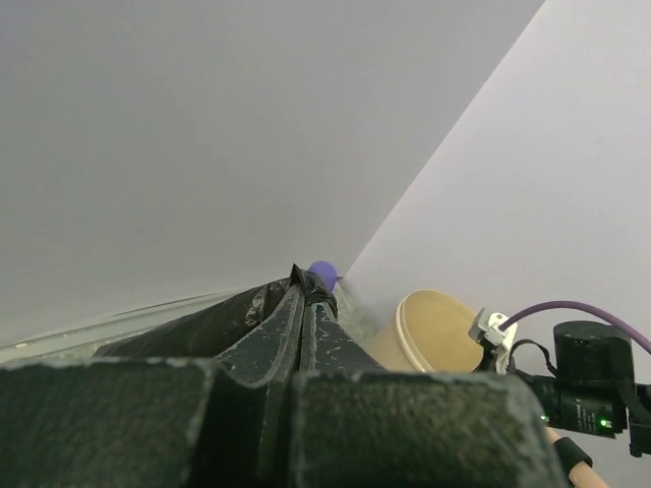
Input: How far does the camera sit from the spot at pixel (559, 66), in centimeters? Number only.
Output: 70.4
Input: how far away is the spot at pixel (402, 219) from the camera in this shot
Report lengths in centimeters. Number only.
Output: 94.8
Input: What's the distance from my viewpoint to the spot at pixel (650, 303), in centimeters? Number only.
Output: 65.4
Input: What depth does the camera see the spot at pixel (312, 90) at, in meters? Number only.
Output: 0.575
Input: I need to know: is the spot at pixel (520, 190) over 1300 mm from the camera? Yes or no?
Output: no
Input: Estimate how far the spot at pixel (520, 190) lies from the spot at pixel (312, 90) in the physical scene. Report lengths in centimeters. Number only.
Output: 45.8
